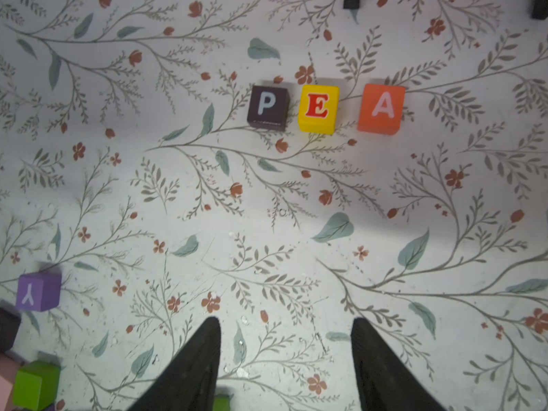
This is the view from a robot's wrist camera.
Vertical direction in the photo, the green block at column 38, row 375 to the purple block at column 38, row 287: up.
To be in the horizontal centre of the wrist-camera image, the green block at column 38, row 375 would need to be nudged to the right.
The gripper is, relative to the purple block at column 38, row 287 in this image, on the right.
